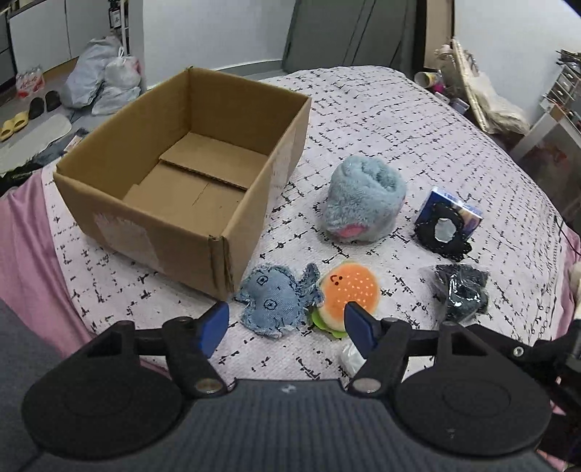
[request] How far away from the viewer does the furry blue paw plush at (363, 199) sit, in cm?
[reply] Approx. 23.0 cm
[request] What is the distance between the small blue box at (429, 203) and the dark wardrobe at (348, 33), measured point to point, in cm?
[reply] Approx. 133.2 cm
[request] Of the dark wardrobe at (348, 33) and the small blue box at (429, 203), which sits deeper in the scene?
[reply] The dark wardrobe
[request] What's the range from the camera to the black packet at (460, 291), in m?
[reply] Approx. 0.208 m
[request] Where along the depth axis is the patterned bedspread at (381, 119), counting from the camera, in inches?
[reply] Approx. 16.6 in
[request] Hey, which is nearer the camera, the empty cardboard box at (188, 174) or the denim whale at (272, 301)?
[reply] The denim whale
